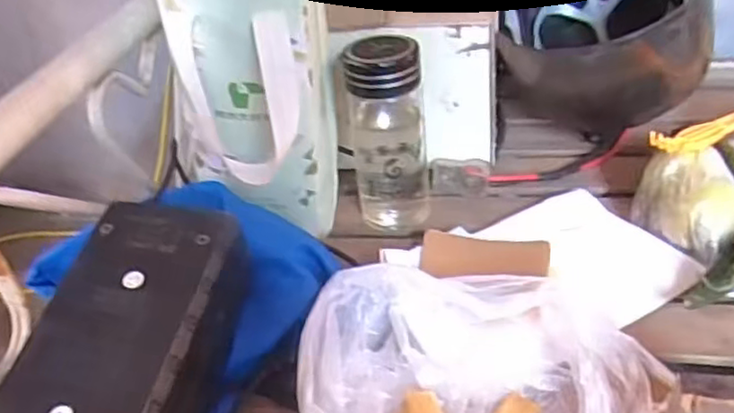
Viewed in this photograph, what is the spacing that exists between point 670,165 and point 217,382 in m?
0.42

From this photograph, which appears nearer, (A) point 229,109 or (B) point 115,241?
(B) point 115,241

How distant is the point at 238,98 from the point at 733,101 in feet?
2.01

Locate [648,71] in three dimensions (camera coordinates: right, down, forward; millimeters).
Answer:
(253, -122, 603)

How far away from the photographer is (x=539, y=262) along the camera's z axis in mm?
572

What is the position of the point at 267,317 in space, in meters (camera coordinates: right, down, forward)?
(-0.076, 0.085, 0.517)

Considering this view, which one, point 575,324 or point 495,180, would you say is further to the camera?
point 495,180

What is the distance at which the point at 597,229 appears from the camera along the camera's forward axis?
2.005 feet

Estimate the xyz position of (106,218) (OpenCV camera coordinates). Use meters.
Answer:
(-0.188, 0.009, 0.484)

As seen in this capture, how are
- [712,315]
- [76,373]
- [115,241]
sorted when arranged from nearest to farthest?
[76,373] → [115,241] → [712,315]

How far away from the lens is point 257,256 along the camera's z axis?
1.747ft

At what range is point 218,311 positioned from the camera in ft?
1.53

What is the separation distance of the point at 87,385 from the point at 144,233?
0.12 meters

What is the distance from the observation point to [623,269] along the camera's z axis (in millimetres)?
574

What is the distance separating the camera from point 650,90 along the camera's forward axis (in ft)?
2.09

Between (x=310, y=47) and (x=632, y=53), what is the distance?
27.8cm

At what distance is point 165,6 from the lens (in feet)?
1.61

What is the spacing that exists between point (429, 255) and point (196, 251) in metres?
0.21

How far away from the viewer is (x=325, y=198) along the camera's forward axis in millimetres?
638

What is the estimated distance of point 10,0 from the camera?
1108 millimetres

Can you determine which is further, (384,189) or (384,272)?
(384,189)

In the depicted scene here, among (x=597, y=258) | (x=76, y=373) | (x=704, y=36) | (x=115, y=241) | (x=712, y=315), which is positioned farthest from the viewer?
(x=704, y=36)

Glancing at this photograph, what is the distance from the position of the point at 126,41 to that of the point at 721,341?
516mm
